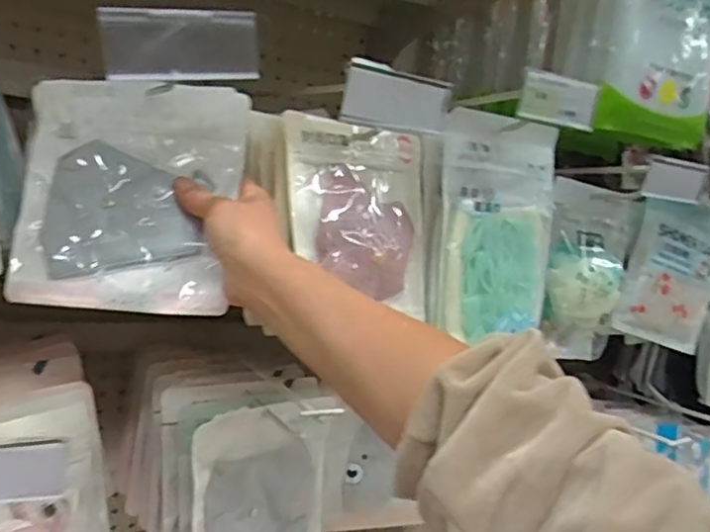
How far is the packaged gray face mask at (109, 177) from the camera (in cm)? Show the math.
Edges: (22, 188), (238, 188)
Actual size ≈ 17.3 cm
Size in pixels = 238 - 22 = 216 px
Focal length ≈ 620 px
Distance from the camera = focal length × actual size / size in pixels = 620 × 17.3 / 216 = 49.7 cm
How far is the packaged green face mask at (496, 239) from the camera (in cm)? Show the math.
Edges: (486, 112), (471, 343)
Actual size ≈ 23.8 cm
Size in pixels = √((486 - 471)² + (343 - 112)²) = 231 px
Distance from the camera = focal length × actual size / size in pixels = 620 × 23.8 / 231 = 63.9 cm
